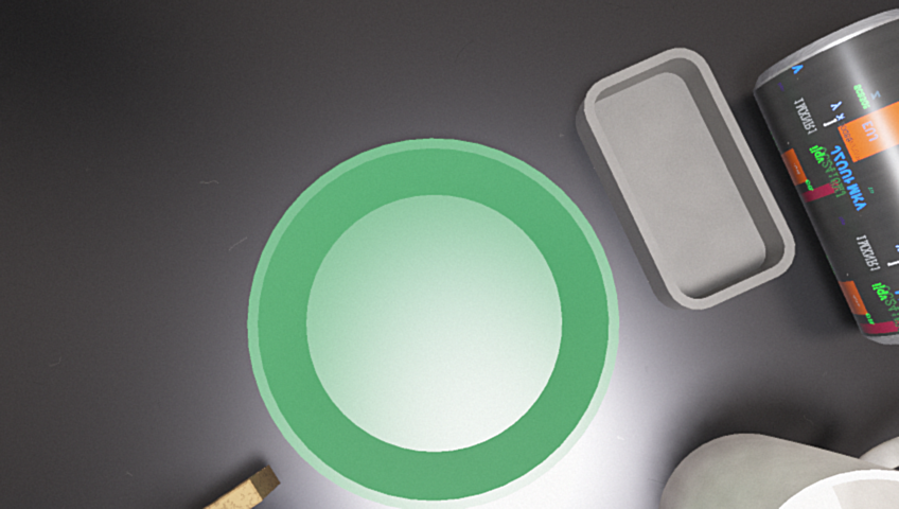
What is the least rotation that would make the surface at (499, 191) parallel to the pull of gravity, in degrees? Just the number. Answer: 51
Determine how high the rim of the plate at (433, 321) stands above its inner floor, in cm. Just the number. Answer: 1.4
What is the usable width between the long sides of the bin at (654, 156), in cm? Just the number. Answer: 4.9
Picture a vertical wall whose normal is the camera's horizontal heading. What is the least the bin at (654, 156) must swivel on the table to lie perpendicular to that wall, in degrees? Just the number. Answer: 21
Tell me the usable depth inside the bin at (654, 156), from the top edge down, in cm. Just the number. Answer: 2.0
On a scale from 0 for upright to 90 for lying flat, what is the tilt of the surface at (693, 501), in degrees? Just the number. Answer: 2
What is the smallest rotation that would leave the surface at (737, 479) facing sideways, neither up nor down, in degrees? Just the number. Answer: 2
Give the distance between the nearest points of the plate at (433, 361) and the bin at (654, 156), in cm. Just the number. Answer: 1.6
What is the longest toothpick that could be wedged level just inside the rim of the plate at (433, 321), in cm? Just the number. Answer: 15.0
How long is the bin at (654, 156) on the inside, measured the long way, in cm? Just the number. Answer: 9.9
